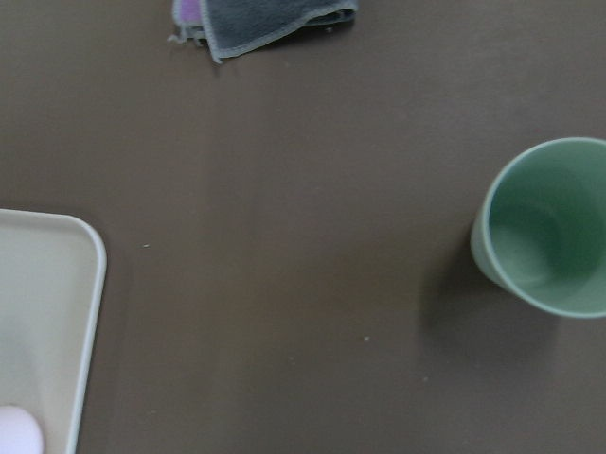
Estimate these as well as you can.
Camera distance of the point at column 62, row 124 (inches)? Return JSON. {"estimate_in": 13.5}
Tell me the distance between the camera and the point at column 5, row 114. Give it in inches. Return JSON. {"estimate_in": 14.0}
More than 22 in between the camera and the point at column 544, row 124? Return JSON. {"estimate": false}
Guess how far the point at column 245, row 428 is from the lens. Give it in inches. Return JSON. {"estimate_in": 11.3}
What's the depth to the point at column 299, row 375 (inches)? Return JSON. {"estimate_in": 11.1}
